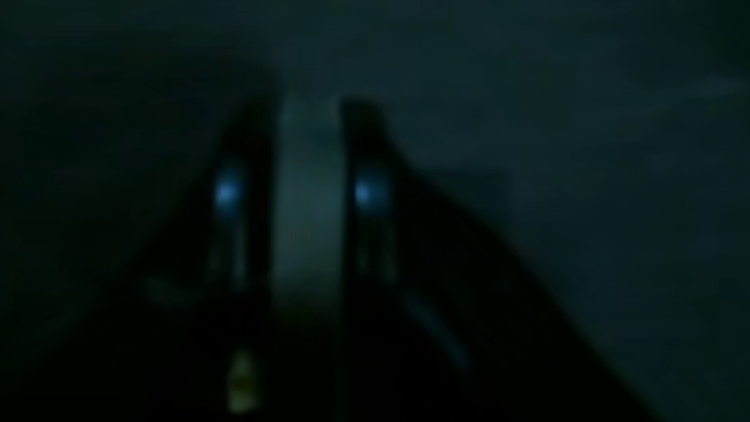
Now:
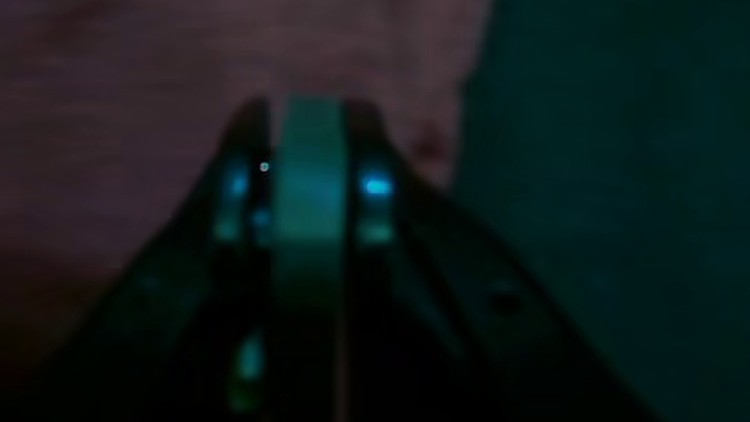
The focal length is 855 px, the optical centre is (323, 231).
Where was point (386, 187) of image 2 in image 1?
on the gripper
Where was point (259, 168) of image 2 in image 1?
on the gripper
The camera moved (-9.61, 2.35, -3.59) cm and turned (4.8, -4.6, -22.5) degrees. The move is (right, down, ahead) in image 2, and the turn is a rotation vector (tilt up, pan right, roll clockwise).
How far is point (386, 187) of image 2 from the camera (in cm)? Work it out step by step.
Match in image 1: it moves with the camera, so can't triangulate
Estimated depth ≈ 9.1 cm
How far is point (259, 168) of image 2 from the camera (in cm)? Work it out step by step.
Match in image 1: it moves with the camera, so can't triangulate
Estimated depth ≈ 9.5 cm
